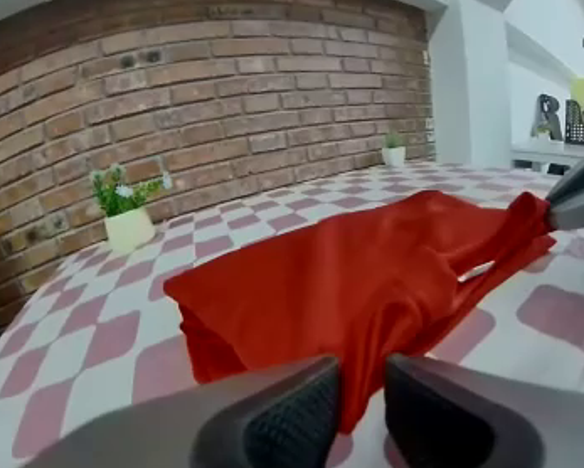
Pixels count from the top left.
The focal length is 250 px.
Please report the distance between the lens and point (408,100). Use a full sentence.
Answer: From the viewpoint of this photo, point (408,100) is 917 mm away.
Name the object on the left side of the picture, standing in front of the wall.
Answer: A plant in a white pot
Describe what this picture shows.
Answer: A folded red cloth lies on a checkered surface in front of a brick wall, with gripper fingers close to the camera and small potted plants behind.
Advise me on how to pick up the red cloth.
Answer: Pinch an edge and lift gently
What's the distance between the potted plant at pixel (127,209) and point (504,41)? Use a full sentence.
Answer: Taking depth into account, the potted plant at pixel (127,209) and point (504,41) are 1623 mm apart.
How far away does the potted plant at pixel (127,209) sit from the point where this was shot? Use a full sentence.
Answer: The distance between the lens and the potted plant at pixel (127,209) is 526 mm.
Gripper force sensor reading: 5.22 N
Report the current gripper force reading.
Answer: The gripper force reading is 5.22 N.
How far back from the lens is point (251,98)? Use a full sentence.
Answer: The range from the camera to point (251,98) is 727 mm.
